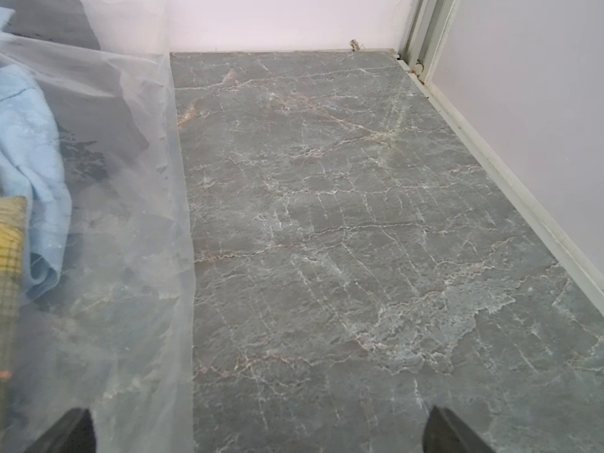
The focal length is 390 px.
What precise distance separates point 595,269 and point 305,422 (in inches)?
8.03

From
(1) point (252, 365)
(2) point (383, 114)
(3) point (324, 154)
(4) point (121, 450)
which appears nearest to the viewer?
(4) point (121, 450)

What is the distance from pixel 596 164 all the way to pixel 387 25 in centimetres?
24.2

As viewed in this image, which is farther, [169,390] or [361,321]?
[361,321]

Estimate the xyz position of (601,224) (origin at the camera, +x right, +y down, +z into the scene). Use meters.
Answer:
(0.202, -0.002, 0.295)

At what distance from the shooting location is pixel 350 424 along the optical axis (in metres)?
0.173

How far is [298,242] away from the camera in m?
0.236

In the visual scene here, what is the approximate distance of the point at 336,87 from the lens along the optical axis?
0.372 meters

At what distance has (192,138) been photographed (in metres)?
0.290

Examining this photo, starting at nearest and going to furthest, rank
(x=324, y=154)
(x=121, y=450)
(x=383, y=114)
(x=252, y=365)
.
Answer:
(x=121, y=450), (x=252, y=365), (x=324, y=154), (x=383, y=114)

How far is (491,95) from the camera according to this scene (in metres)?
0.390

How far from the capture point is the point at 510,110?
1.223 feet

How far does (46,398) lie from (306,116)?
26.1 cm

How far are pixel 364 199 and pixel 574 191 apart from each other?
0.167m

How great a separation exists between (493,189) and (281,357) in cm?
20.2

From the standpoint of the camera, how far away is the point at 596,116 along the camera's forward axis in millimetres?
313

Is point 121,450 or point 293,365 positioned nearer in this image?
point 121,450

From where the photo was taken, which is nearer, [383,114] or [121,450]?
[121,450]

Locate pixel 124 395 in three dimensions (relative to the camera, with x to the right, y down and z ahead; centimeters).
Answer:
(-7.9, 7.0, 16.3)

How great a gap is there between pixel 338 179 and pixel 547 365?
0.499ft

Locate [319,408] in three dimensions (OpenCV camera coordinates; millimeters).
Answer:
(7, 75, 175)

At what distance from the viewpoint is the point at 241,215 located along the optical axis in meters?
0.243

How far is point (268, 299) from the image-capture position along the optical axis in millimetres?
207
